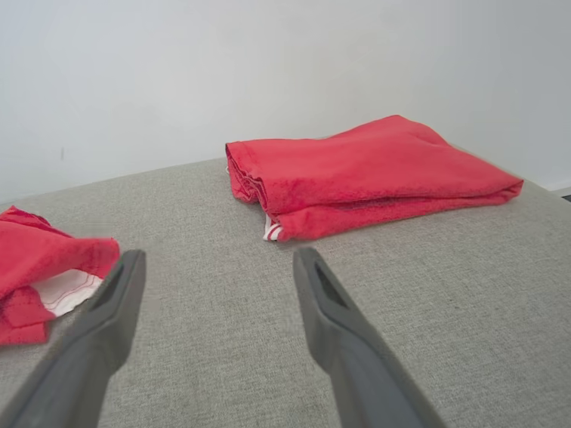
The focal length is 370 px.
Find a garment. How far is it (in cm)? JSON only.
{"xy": [378, 174], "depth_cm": 27.8}
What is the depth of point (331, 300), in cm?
9.5
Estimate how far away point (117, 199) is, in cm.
37.7
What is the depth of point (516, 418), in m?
0.161
